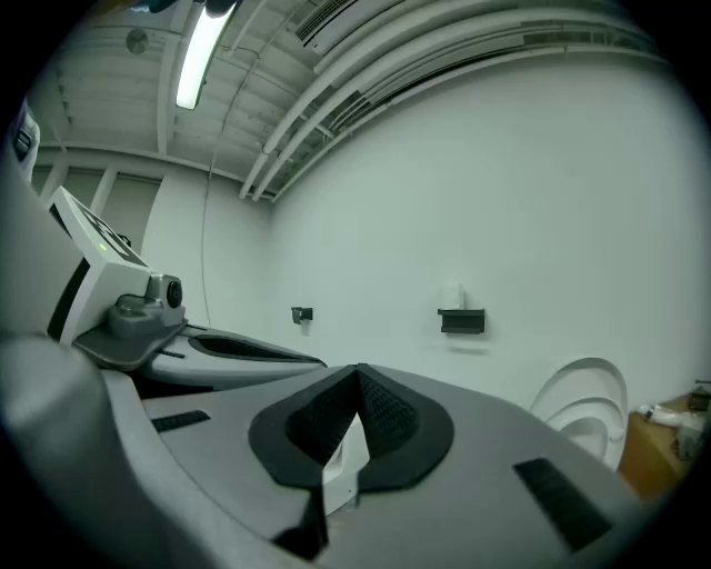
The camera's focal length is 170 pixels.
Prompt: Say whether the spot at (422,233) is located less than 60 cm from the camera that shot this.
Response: Nope.

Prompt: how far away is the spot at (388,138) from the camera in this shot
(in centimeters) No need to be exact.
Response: About 96 cm from the camera.

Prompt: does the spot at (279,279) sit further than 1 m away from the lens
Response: Yep.

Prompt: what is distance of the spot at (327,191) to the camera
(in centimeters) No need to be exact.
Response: Looks like 135 cm.

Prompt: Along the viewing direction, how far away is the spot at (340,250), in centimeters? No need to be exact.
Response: Close to 115 cm.

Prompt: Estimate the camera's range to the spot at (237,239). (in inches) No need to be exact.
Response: Looks like 73 in.

